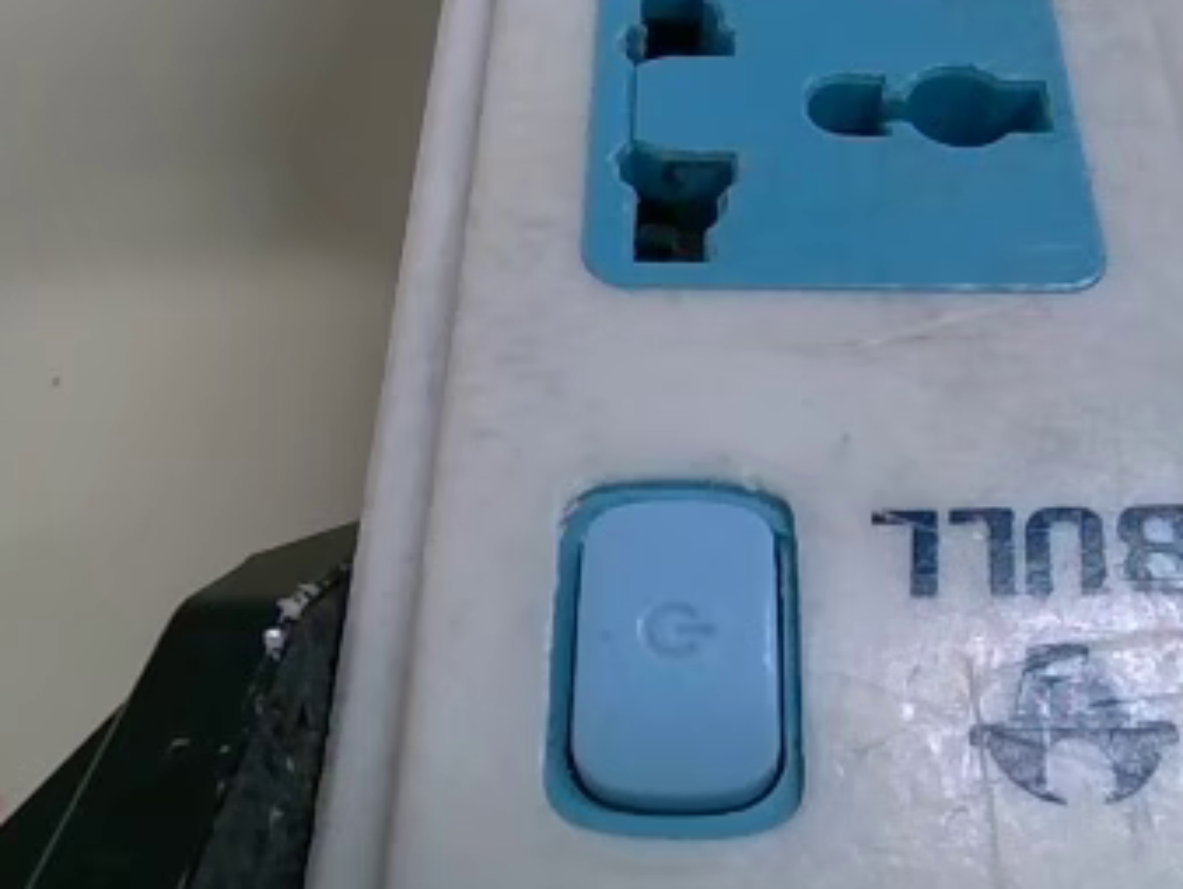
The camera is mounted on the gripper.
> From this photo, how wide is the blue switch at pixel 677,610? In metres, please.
0.012
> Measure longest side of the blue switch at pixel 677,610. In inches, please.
0.7
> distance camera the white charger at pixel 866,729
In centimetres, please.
7.0
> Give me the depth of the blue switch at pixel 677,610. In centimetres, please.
7.3
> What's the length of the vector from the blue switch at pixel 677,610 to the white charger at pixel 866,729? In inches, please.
0.5
